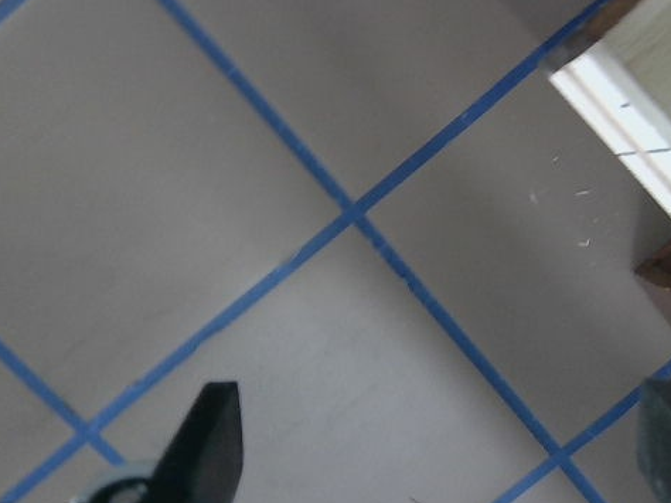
Q1. Work out how far the spot at (295, 345) is from the camera's viewpoint.
1) 9.1in
2) 18.0in
A1. 2)

Q2. Say how far the spot at (442, 4) is from the spot at (467, 65).
1) 0.8in
2) 1.7in
A2. 2)

Q3. Say the depth of the spot at (467, 65).
1) 36.9in
2) 11.2in
3) 24.8in
4) 16.7in
A3. 4)

Q4. What's the camera-distance offset of the spot at (68, 410) beyond the spot at (666, 95)?
1) 6.2in
2) 2.0in
3) 3.5in
A4. 1)

